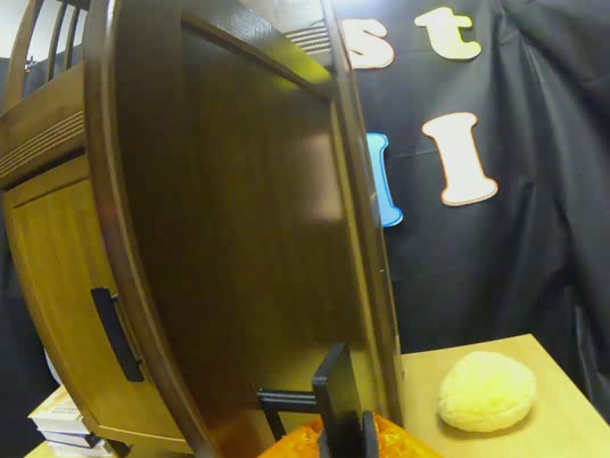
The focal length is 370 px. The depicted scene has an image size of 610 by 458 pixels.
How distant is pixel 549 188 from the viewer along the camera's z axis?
0.865 metres

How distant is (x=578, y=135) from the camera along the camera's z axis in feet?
2.337

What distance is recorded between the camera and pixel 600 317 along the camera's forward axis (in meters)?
0.668

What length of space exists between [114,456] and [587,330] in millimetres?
1193

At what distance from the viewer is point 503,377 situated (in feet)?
1.507

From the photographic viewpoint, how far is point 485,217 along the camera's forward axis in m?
0.971

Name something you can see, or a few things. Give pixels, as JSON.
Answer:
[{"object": "door", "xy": [238, 221]}]

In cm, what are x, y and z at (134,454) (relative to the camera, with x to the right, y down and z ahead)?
(-36.5, 49.3, 54.5)

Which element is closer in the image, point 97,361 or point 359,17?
point 97,361

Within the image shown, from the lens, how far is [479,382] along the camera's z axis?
0.471 m

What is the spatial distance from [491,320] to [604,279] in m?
0.403

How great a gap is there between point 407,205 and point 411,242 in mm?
119

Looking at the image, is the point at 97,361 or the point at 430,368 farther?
the point at 430,368

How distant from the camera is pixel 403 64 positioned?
1.000 metres

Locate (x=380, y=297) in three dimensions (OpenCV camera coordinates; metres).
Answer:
(0.075, 0.077, 0.351)

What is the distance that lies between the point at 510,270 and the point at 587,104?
0.599 meters

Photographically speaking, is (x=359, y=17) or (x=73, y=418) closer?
(x=73, y=418)

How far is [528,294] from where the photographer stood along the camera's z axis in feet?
3.067
